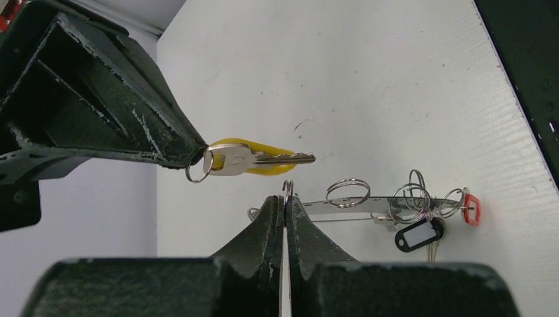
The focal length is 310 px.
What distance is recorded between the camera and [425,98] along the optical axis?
0.983 feet

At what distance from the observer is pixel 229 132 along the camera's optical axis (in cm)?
55.3

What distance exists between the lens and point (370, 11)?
1.195ft

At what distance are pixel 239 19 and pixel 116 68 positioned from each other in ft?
1.616

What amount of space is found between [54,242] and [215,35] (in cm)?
51.1

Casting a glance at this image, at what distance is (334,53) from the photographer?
1.302ft

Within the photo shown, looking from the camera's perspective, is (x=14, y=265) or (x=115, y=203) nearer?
(x=14, y=265)

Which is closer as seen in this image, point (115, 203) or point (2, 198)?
point (2, 198)

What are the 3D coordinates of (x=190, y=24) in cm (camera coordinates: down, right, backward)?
(-31.5, -21.1, -75.0)

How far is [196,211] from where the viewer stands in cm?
60.3

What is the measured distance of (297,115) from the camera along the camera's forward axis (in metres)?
0.431

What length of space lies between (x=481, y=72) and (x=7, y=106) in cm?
32.8

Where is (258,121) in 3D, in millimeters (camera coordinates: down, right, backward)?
(-58, -32, -496)

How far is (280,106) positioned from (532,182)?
31.6cm

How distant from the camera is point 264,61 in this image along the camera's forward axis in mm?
508

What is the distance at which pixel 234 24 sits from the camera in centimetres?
59.5

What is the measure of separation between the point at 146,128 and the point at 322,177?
0.269 m

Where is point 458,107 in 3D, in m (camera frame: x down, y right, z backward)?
(-0.046, 0.161, -0.275)

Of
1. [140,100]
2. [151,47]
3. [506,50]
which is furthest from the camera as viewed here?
[151,47]

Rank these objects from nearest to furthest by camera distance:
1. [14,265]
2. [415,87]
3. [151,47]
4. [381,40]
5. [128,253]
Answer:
1. [415,87]
2. [381,40]
3. [14,265]
4. [128,253]
5. [151,47]

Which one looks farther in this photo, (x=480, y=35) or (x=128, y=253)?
(x=128, y=253)

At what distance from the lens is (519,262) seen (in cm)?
22.4

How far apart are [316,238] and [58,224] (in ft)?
2.267
